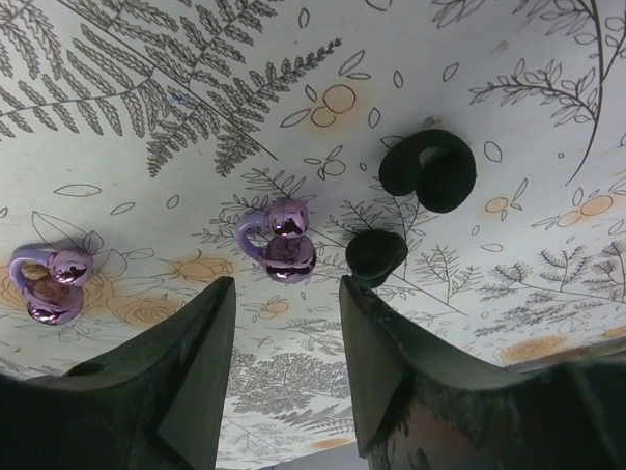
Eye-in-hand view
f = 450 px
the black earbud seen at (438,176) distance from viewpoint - 4.9 inches.
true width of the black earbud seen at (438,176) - 1.0 inches.
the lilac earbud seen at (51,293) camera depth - 5.8 inches.
